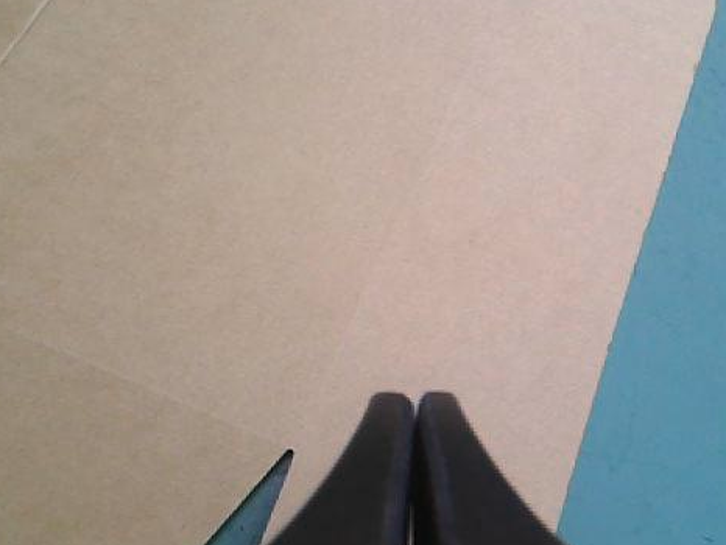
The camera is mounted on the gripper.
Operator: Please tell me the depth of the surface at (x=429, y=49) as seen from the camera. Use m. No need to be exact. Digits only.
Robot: 0.35
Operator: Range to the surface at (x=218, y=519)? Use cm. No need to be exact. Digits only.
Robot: 28
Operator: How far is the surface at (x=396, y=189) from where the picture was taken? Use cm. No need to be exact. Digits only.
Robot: 33
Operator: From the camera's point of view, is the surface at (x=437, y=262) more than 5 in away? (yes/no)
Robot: yes
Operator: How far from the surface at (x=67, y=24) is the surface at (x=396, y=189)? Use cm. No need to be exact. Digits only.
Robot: 16
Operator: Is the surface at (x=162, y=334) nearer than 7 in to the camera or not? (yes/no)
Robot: no
